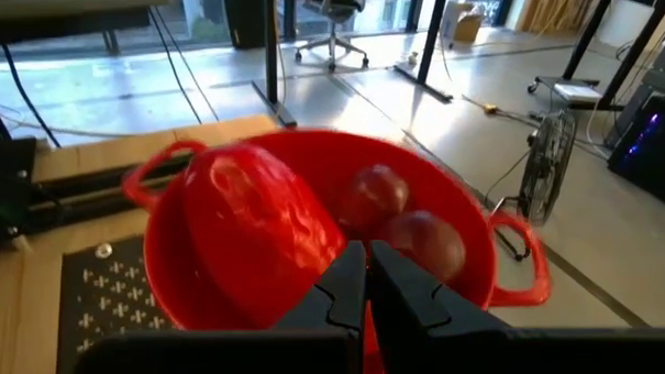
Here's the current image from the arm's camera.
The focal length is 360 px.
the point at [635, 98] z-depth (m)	2.329
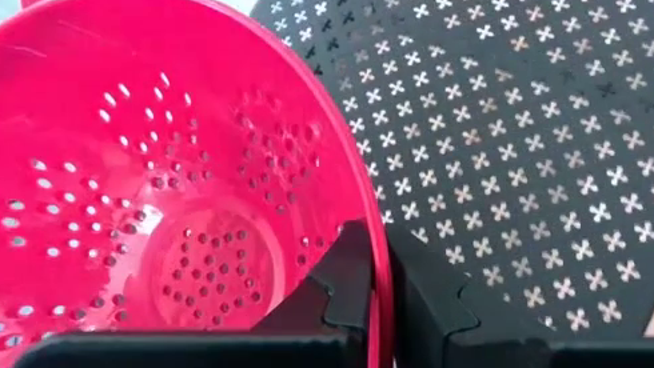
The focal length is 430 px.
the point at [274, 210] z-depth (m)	0.147
